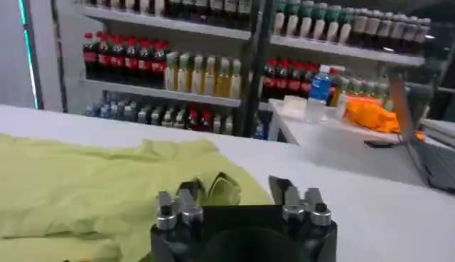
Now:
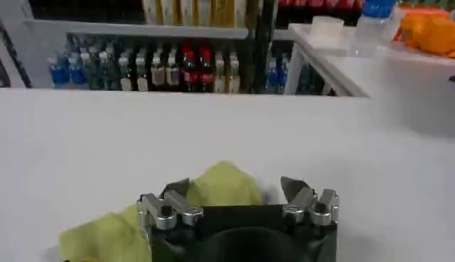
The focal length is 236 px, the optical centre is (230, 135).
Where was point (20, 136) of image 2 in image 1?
[84, 136]
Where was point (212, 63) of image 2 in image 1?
[211, 123]
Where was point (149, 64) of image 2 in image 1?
[161, 118]
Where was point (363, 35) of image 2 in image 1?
[310, 109]
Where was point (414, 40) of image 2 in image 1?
[354, 118]
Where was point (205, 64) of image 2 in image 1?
[205, 123]
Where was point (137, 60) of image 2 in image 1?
[153, 114]
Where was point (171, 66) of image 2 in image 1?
[178, 122]
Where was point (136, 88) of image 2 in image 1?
hidden
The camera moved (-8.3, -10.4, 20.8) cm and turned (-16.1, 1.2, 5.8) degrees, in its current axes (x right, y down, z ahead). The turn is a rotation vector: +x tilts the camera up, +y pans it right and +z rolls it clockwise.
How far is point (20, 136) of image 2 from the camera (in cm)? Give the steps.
Same point in image 1: (84, 136)
Lens distortion: small
Corrected for the turn = (84, 136) rotated by (16.1, -1.2, -5.8) degrees = (70, 84)
Disparity in y = 84 - 136 = -52 px
Pixels from centre = 84 - 135 = -51 px
Depth = (focal length × move down - pixels from centre × move ahead) / disparity = (236 × (-10.4) - (-51) × 20.8) / (-52) = (-2454.4 - (-1060.8)) / (-52) = -1393.6 / (-52) = 26.8 cm
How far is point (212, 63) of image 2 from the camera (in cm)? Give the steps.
Same point in image 1: (211, 123)
Lens distortion: small
Corrected for the turn = (211, 123) rotated by (16.1, -1.2, -5.8) degrees = (200, 56)
Disparity in x = 200 - 212 = -12 px
Pixels from centre = 200 - 230 = -30 px
Depth = (focal length × move right - pixels from centre × move ahead) / disparity = (236 × (-8.3) - (-30) × 20.8) / (-12) = (-1958.8 - (-624)) / (-12) = -1334.8 / (-12) = 111.2 cm
